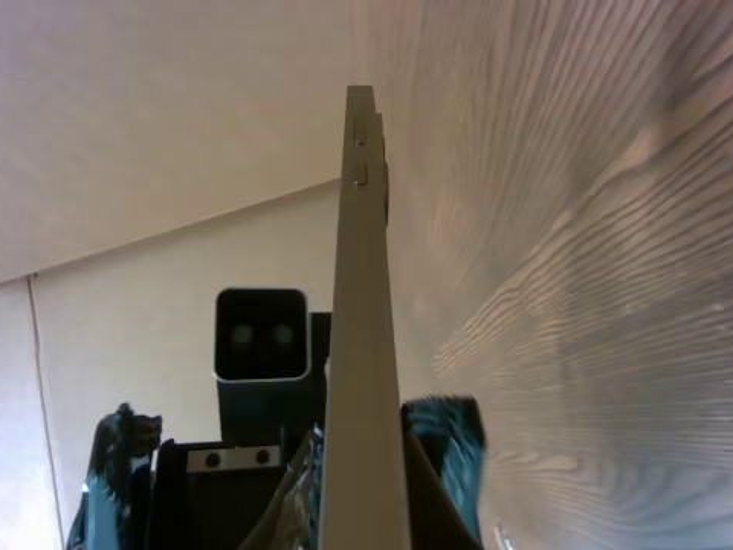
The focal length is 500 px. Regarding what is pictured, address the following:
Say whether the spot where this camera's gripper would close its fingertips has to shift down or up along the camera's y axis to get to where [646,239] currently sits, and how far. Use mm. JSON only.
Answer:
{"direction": "up", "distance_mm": 53}

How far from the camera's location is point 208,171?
0.783 m

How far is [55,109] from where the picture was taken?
572mm

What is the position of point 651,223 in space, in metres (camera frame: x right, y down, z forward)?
(0.141, -0.025, 0.241)

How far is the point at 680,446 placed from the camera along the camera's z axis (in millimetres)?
282

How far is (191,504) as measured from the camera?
196 millimetres

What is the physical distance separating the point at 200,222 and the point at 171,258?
0.093 metres

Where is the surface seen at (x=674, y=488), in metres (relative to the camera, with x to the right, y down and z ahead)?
(0.193, 0.133, 0.303)

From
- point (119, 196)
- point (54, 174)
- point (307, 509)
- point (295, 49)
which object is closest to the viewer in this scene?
point (307, 509)

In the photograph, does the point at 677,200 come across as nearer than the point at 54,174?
Yes

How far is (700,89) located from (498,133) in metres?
0.173

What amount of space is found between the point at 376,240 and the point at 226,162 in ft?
2.402

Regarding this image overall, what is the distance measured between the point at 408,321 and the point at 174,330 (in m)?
0.450

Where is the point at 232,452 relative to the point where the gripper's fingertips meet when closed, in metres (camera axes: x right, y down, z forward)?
(-0.057, 0.040, 0.112)

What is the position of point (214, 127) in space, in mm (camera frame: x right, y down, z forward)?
(-211, -205, 693)

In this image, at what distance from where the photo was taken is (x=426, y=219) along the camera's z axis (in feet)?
1.974

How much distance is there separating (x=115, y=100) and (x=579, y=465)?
0.633 m

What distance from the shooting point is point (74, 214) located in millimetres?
769

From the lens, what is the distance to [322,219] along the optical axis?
1.025 metres

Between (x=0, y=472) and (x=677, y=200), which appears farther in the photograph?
(x=0, y=472)

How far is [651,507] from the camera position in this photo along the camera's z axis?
33.8 cm

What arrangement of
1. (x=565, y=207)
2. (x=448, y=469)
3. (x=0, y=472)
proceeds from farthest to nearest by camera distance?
(x=0, y=472), (x=565, y=207), (x=448, y=469)

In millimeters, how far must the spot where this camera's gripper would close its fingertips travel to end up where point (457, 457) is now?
60

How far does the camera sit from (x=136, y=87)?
1.915 feet

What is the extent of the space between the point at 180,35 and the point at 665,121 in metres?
0.505

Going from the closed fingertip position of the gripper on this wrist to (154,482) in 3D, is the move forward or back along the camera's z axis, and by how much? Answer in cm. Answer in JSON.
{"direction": "forward", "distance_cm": 9.8}

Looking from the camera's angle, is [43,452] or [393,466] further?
[43,452]
